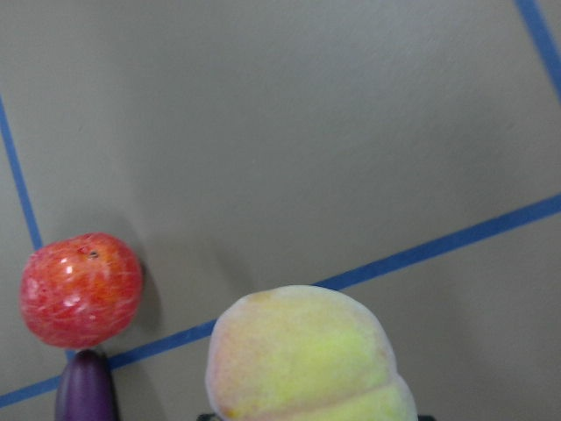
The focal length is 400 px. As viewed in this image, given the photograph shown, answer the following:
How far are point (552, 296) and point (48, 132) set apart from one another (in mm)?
389

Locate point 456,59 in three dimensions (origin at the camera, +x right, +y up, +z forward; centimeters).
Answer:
(11.0, 9.4, 25.2)

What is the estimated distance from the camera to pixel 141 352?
1.023 ft

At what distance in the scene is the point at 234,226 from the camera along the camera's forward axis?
0.29 m

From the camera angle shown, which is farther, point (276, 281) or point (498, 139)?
point (276, 281)

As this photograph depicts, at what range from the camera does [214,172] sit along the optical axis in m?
0.30

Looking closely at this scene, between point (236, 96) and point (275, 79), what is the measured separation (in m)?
0.03

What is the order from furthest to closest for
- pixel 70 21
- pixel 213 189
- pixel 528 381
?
pixel 70 21, pixel 213 189, pixel 528 381

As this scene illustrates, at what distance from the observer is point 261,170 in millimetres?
287

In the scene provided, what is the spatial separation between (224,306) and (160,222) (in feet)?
0.27

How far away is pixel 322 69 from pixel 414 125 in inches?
2.86

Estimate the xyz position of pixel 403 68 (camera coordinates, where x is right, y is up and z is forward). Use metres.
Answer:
(0.079, 0.091, 0.261)

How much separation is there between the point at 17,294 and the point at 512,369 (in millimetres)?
384

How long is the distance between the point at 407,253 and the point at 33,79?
33.6 centimetres

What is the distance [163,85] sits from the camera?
1.016 feet

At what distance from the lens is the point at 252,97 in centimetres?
28.9

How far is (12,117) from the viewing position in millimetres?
353

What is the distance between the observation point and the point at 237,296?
0.29m

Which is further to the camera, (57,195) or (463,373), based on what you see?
(57,195)

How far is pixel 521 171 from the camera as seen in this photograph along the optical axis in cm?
24.2

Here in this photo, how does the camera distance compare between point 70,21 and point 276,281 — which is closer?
point 276,281

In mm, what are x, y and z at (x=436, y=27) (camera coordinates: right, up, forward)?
(99, 115, 256)

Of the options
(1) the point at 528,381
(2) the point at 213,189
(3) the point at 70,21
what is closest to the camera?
(1) the point at 528,381
